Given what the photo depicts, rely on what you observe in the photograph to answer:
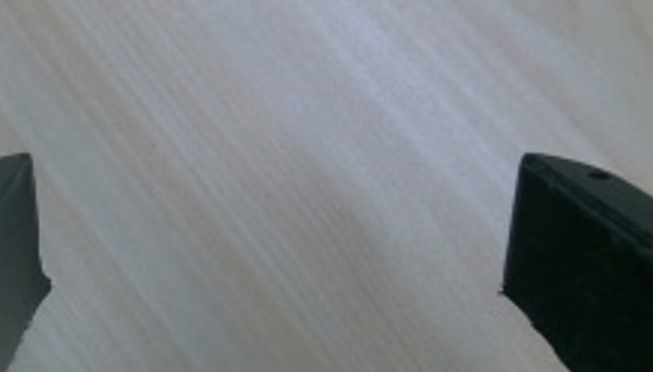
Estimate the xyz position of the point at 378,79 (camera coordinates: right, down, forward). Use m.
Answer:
(0.013, -0.028, 0.174)

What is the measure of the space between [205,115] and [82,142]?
3.4 cm

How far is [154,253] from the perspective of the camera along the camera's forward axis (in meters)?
0.171

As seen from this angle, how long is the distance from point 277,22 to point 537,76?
0.069 metres

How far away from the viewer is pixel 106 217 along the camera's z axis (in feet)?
0.557

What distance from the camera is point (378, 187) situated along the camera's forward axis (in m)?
0.176

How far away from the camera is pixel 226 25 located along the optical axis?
0.170 meters

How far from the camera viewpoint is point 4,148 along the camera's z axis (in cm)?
16.7

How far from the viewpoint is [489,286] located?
17.9cm

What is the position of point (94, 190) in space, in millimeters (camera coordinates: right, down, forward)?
(-63, 1, 169)

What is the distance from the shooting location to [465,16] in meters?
0.176

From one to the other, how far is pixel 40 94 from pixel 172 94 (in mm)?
36

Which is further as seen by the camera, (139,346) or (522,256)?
(139,346)

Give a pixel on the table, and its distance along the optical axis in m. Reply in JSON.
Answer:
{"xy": [301, 64], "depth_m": 0.172}

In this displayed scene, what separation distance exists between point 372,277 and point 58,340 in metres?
0.086

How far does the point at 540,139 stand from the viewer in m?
0.179

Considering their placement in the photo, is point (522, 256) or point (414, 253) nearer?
point (522, 256)

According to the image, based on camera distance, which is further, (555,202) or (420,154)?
(420,154)
